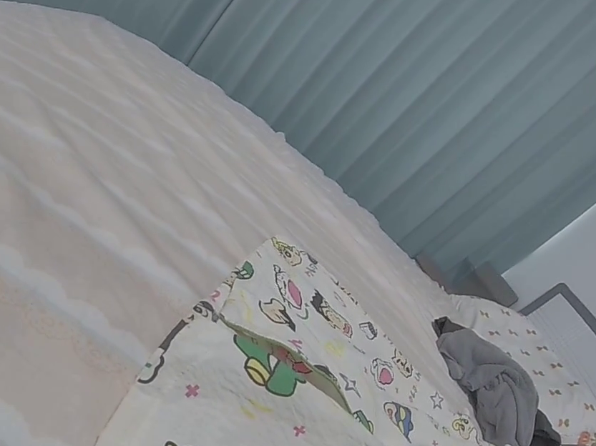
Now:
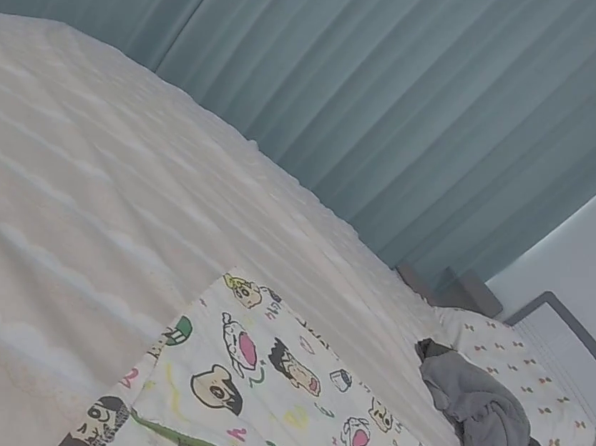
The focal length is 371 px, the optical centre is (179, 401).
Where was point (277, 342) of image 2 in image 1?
[317, 292]
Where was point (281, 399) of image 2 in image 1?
[322, 332]
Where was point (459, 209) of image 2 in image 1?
[477, 202]
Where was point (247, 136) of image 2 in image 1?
[276, 128]
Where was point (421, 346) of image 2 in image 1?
[438, 323]
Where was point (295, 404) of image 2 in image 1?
[333, 338]
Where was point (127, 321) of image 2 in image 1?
[206, 260]
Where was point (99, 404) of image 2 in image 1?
[200, 304]
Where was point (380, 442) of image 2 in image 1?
[402, 384]
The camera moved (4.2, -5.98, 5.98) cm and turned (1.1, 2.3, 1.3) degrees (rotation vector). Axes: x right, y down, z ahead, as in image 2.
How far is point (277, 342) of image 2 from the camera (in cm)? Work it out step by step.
In image 1: (317, 292)
Lens distortion: too large to triangulate
Depth by eye ≈ 32.2 cm
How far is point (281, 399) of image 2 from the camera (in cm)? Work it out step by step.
In image 1: (322, 332)
Lens distortion: too large to triangulate
Depth by eye ≈ 28.2 cm
